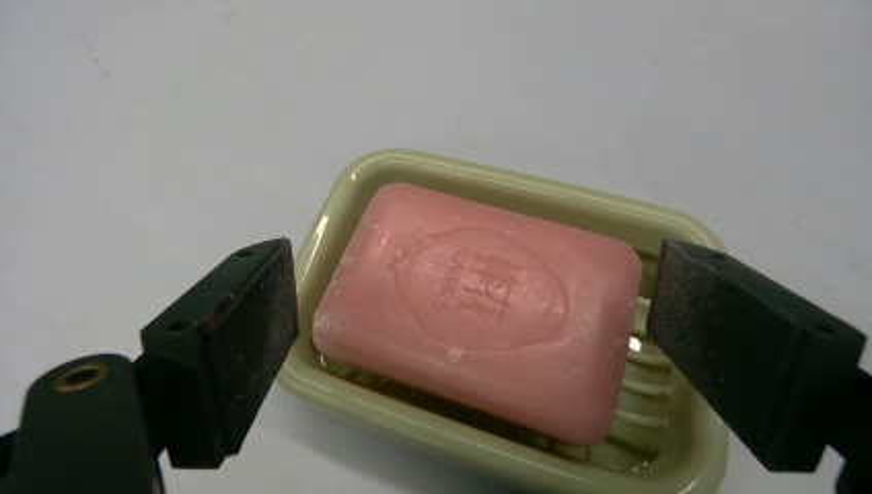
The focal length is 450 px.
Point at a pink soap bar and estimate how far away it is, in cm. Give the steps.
Location: (476, 307)
Opposite edges: (346, 253), (624, 353)
Apparent size = √((624 − 346)² + (353 − 253)²) = 295 px
Actual size ≈ 7.5 cm
Depth = focal length × actual size / apparent size = 450 × 7.5 / 295 = 11.4 cm
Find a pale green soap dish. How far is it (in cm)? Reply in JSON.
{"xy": [661, 455], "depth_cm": 10.9}
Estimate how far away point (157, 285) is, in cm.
17.0
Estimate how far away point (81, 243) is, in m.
0.181
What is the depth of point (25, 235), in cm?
18.4
